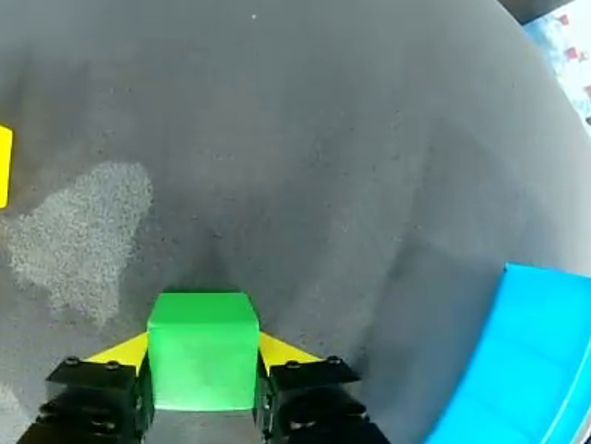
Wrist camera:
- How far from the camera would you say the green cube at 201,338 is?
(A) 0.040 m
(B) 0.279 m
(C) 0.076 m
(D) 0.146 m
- (C)
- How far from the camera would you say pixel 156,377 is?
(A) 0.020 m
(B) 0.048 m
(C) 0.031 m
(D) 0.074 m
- (D)
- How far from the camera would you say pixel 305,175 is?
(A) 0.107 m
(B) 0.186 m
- (A)
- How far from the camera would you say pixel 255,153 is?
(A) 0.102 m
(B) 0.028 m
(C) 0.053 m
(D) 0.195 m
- (A)
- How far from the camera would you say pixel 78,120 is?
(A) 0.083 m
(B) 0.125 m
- (A)
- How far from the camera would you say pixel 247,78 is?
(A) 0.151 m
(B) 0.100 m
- (B)
